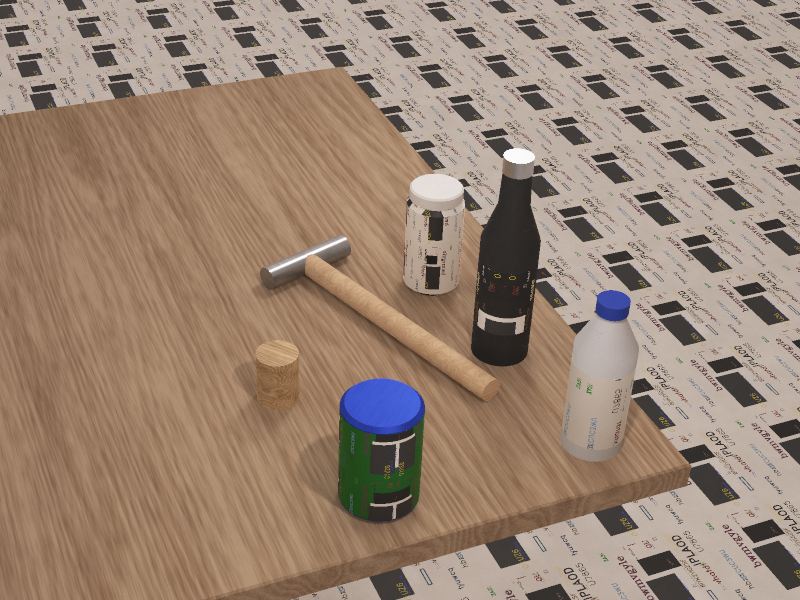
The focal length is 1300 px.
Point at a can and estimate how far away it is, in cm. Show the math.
Position in the image: (380, 449)
Endpoints: (380, 521), (382, 379)
Apparent size = sqrt((382 - 380)^2 + (521 - 379)^2) = 142 px
Actual size: about 12.6 cm
Distance = focal length * actual size / apparent size = 1300 * 12.6 / 142 = 115.4 cm
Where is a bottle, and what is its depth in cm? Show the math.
Position in the image: (507, 268)
Endpoints: (479, 254), (538, 260)
Apparent size = sqrt((538 - 479)^2 + (260 - 254)^2) = 59 px
Actual size: about 5.9 cm
Distance = focal length * actual size / apparent size = 1300 * 5.9 / 59 = 130.0 cm
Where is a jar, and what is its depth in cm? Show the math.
Position in the image: (433, 234)
Endpoints: (431, 295), (437, 174)
Apparent size = sqrt((437 - 431)^2 + (295 - 174)^2) = 121 px
Actual size: about 13.4 cm
Distance = focal length * actual size / apparent size = 1300 * 13.4 / 121 = 144.0 cm
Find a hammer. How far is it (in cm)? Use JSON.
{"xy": [376, 311], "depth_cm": 138.7}
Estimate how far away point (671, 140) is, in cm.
345.6
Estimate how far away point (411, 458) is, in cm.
112.8
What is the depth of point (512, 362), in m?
1.352
